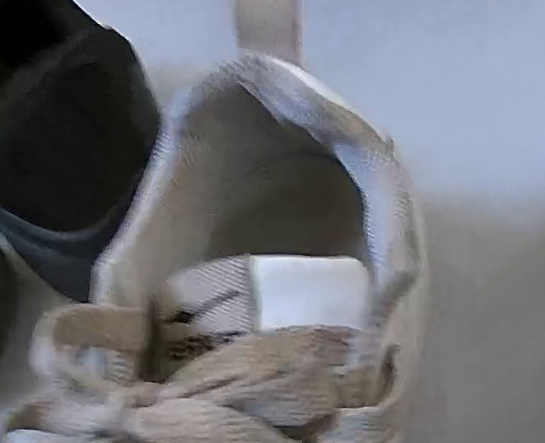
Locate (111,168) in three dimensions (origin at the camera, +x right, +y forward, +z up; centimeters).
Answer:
(-6.4, 24.1, 2.3)

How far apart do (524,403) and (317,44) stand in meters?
0.238

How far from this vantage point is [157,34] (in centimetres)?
40.6

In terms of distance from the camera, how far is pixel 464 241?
0.856 ft

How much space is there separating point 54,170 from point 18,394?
11.2 cm

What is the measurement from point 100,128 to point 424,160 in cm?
15.3

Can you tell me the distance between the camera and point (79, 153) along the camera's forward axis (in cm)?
23.5

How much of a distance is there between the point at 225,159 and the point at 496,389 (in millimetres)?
137

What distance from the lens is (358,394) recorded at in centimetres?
11.5

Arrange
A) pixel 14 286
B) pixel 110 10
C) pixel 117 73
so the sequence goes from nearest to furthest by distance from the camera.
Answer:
pixel 117 73, pixel 14 286, pixel 110 10

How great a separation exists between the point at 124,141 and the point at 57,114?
0.030 meters

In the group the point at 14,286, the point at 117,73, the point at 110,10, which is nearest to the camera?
the point at 117,73

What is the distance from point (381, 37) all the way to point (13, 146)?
22.5cm

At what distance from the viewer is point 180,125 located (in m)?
0.172

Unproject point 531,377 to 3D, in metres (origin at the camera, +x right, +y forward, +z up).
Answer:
(0.103, 0.220, -0.058)

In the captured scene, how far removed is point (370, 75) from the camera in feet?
1.101

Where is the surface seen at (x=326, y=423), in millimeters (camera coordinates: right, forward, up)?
(10, 110, -38)

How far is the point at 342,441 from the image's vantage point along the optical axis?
0.357ft

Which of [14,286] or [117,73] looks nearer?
[117,73]

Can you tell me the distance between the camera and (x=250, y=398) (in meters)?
0.109

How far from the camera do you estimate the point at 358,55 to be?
34.7cm
